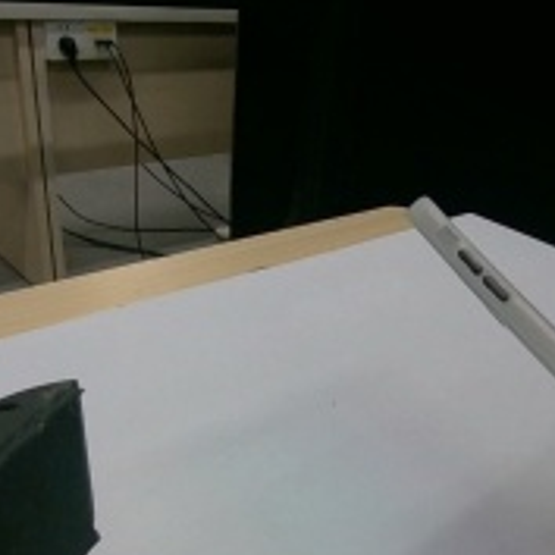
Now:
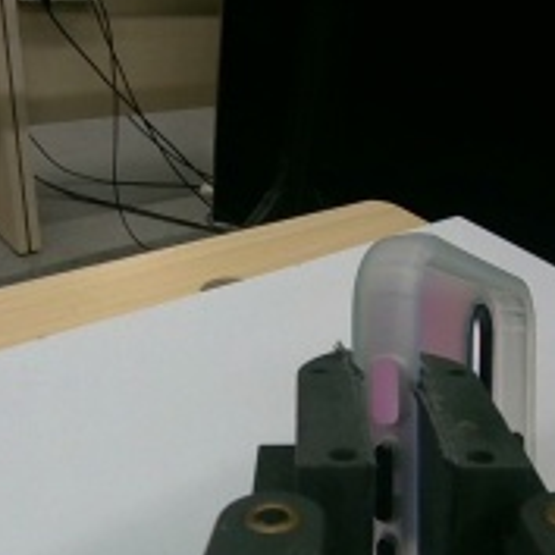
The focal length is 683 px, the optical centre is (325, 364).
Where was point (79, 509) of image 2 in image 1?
[170, 425]
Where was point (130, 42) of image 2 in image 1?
[150, 95]
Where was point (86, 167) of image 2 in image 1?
[107, 217]
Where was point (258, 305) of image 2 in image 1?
[300, 282]
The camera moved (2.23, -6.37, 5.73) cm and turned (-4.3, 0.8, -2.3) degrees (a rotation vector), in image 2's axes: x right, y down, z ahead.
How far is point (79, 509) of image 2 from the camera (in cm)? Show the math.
In image 1: (170, 425)
Lens distortion: small
With the camera's turn undone = (170, 425) rotated by (4.3, -0.8, 2.3) degrees = (159, 367)
Shift in y = 367 − 509 = -142 px
Pixels from centre = 367 − 364 = 3 px
Depth = (focal length × move down − pixels from centre × move ahead) ÷ shift = (683 × (-6.37) − 3 × 5.73) ÷ (-142) = (-4350.71 − 17.19) ÷ (-142) = -4367.9 ÷ (-142) = 30.8 cm
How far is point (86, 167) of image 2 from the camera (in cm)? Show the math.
In image 1: (107, 217)
Lens distortion: small
With the camera's turn undone = (107, 217) rotated by (4.3, -0.8, 2.3) degrees = (99, 152)
Shift in y = 152 − 167 = -15 px
Pixels from centre = 152 − 364 = -212 px
Depth = (focal length × move down − pixels from centre × move ahead) ÷ shift = (683 × (-6.37) − (-212) × 5.73) ÷ (-15) = (-4350.71 − (-1214.76)) ÷ (-15) = -3135.95 ÷ (-15) = 209.1 cm
